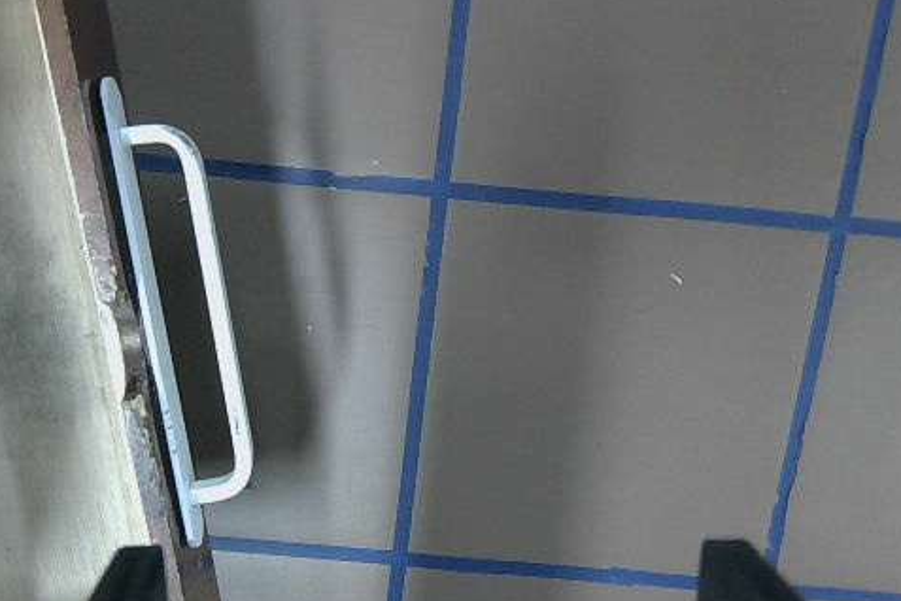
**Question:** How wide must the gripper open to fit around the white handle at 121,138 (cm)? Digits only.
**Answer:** 3.5

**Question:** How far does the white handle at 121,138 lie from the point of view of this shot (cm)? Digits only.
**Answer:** 35.8

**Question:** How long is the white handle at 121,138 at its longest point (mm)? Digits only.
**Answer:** 162

